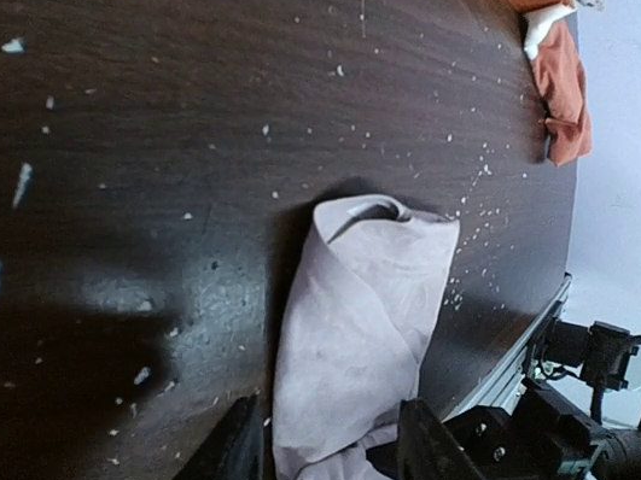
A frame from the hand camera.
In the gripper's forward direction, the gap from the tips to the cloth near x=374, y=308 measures 5 cm.
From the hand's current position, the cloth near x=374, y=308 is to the right.
